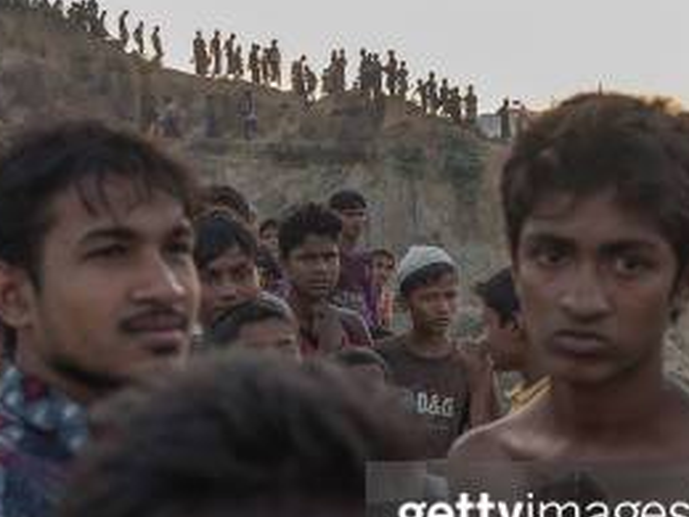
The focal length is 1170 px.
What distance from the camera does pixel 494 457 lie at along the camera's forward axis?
2465mm

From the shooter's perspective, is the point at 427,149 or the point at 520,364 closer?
the point at 520,364

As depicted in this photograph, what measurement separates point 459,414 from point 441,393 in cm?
13

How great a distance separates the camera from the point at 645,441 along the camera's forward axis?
2.27 meters

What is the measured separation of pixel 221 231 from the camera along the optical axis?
4528 millimetres

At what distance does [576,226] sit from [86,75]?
35.5m

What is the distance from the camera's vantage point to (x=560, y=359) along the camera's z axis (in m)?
2.24

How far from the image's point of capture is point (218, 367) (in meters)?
1.20

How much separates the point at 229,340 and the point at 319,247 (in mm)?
1533

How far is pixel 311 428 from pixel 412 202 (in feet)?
104

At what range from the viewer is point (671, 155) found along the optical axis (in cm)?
227

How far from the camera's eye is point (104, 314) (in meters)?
1.85

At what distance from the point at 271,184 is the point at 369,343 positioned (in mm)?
27046

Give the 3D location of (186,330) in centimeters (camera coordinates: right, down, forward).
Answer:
(-26, 12, 195)

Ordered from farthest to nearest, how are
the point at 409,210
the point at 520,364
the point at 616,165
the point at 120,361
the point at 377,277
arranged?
the point at 409,210 > the point at 377,277 > the point at 520,364 > the point at 616,165 > the point at 120,361

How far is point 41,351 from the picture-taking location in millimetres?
1860

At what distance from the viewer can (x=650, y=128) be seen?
2.30m

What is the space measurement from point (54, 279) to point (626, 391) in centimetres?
111

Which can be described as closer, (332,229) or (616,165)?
(616,165)

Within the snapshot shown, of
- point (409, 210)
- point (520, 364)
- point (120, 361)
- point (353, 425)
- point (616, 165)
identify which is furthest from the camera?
point (409, 210)

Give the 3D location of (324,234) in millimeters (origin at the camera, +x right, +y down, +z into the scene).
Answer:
(-95, -107, 5445)

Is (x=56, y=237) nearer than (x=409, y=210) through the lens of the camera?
Yes

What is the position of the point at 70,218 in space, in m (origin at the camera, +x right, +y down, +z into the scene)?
(-0.44, -0.07, 1.88)
